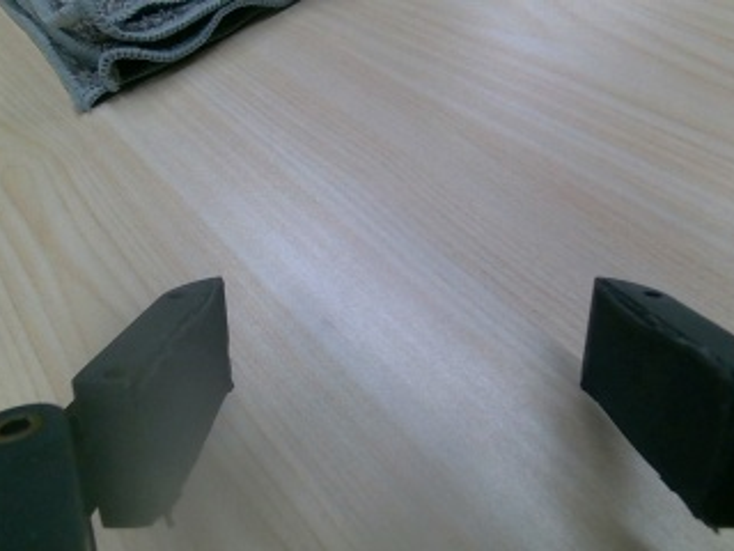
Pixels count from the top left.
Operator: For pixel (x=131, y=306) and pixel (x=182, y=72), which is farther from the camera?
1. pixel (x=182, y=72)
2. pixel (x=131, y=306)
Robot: 1. pixel (x=182, y=72)
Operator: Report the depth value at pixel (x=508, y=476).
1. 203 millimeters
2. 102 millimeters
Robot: 2. 102 millimeters
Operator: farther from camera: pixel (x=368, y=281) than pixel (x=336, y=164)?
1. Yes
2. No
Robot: 2. No
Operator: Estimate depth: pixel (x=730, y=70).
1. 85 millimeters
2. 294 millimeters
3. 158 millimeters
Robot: 3. 158 millimeters
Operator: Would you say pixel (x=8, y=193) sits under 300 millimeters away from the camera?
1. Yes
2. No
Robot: 1. Yes
